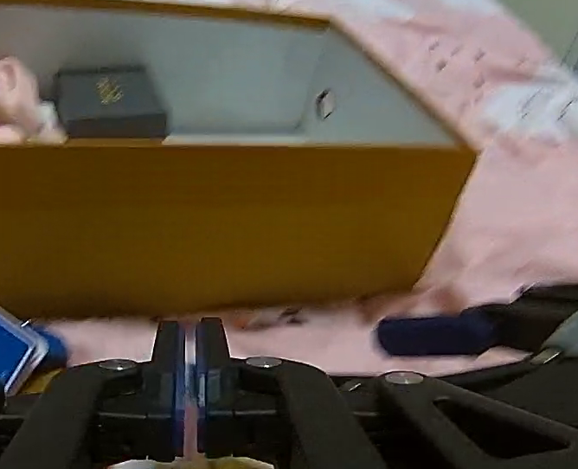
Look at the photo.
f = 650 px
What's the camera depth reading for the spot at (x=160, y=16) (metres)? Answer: Depth: 0.476 m.
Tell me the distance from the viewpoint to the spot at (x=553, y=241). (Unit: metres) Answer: I'd say 0.414 m.
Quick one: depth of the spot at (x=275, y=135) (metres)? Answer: Maybe 0.591 m.
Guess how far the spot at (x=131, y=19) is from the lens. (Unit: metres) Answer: 0.466 m from the camera.
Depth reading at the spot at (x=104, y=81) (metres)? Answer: Roughly 0.468 m.
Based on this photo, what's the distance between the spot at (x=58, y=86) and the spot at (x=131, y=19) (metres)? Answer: They're about 0.077 m apart.
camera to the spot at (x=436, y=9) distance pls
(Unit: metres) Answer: 1.121 m from the camera.
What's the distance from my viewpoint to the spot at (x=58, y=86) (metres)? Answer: 0.456 m or so.
